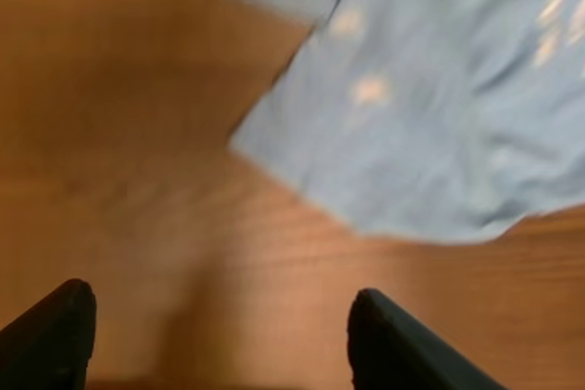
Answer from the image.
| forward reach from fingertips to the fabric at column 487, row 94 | 23.3cm |
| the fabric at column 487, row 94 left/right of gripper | right |
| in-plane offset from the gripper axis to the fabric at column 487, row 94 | right by 17.4cm, down by 4.8cm |
